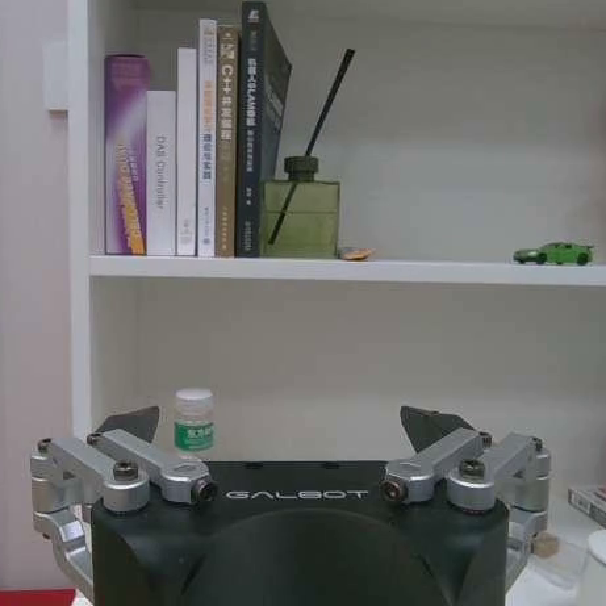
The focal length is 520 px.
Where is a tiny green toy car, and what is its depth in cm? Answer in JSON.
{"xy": [554, 253], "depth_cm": 55.7}
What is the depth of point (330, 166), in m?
0.720
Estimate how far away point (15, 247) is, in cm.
72.7
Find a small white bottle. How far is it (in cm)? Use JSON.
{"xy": [192, 419], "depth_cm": 52.9}
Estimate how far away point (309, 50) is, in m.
0.702
